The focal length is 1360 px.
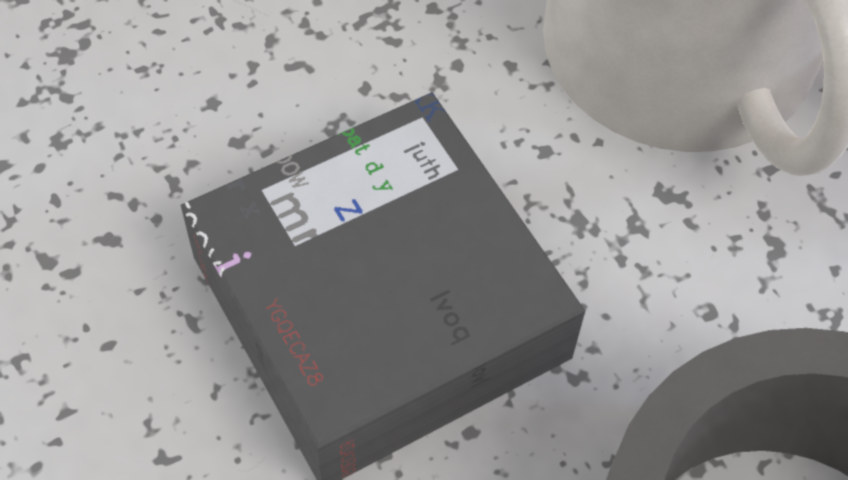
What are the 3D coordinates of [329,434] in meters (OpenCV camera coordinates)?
(-0.022, 0.046, 0.318)

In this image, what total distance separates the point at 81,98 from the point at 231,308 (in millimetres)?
96

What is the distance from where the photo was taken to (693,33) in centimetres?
35.2

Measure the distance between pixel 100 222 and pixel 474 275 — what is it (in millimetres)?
112

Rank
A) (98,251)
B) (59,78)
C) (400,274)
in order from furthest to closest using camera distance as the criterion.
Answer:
(59,78)
(98,251)
(400,274)

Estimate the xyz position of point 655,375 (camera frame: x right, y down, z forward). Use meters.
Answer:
(0.062, 0.036, 0.361)

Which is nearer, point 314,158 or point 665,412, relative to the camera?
point 665,412

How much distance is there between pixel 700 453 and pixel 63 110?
207 mm

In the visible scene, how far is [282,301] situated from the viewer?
0.34 meters

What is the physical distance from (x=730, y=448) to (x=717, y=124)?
0.311 ft

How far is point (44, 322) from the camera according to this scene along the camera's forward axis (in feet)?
1.20

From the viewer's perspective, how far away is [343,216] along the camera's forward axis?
0.35 metres

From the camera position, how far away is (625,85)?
380 millimetres

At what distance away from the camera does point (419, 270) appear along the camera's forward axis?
34.1 centimetres

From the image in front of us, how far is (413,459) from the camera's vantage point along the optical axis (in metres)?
0.35

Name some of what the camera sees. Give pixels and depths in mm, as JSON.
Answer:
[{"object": "box", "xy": [381, 285], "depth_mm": 339}]

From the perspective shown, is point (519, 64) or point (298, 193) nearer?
point (298, 193)

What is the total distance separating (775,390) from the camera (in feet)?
1.04
